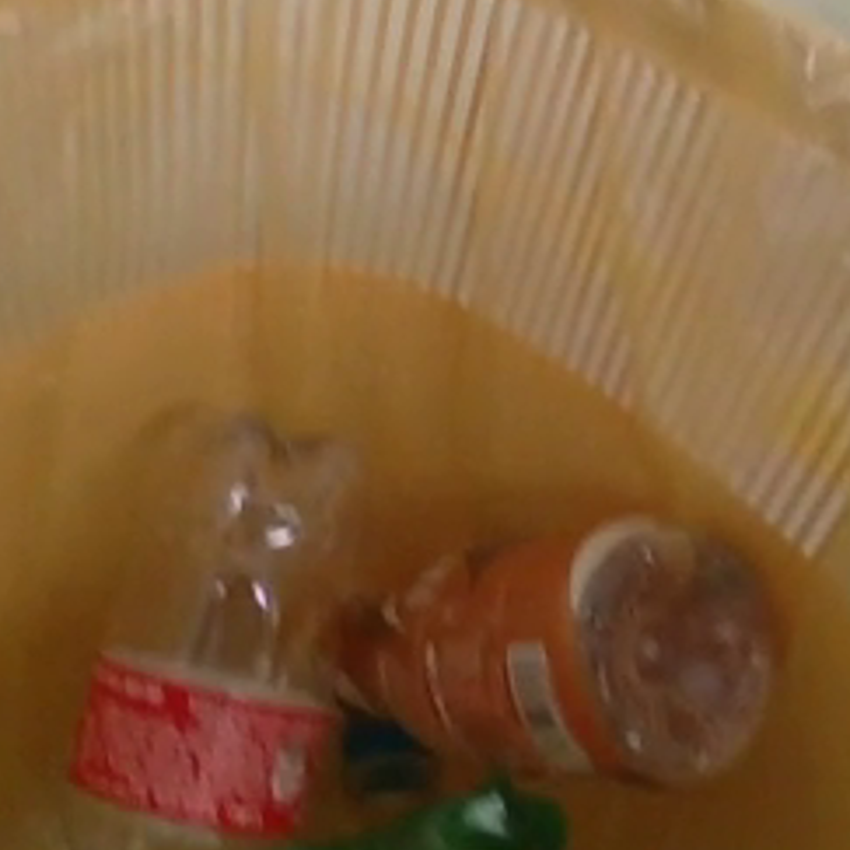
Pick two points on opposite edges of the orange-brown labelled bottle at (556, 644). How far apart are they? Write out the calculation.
Actual size ≈ 5.1 cm
Edges: (556, 536), (556, 771)
Size in the image = 771 - 536 = 235 px
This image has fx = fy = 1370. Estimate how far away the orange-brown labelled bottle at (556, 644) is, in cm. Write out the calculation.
Depth = focal length * actual size / size in the image = 1370 * 5.1 / 235 = 29.7 cm
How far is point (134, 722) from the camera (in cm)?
32.5
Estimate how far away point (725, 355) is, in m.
0.28
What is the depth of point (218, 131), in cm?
32.1
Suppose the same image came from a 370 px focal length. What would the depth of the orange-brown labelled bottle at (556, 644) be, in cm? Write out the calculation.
Depth = focal length * actual size / size in the image = 370 * 5.1 / 235 = 8.0 cm
